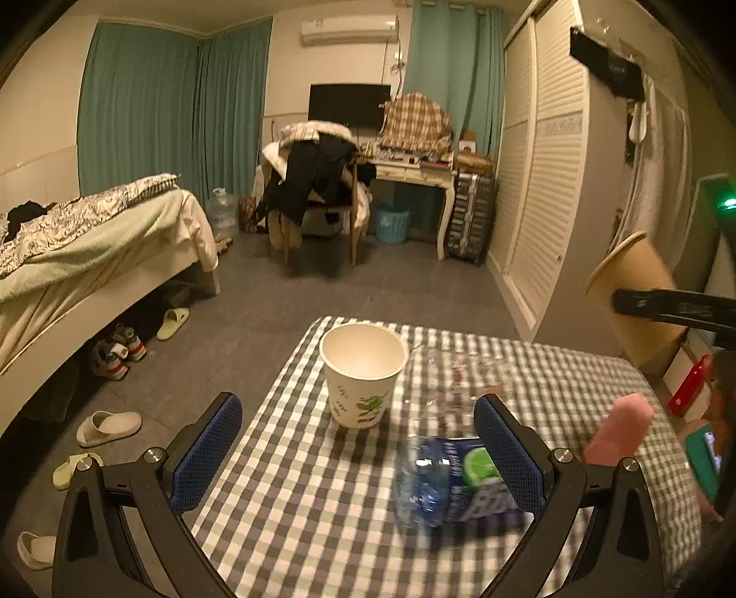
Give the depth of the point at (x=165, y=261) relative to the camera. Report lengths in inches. Roughly 40.2 in.
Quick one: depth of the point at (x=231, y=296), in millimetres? It's roughly 1462 mm from the lens.
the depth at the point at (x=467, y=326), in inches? Close to 54.1 in.
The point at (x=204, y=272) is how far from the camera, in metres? It's roughly 1.377 m from the lens.
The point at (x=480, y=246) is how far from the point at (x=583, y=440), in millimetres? Best guess: 2041 mm.
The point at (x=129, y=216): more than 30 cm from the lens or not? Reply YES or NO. YES
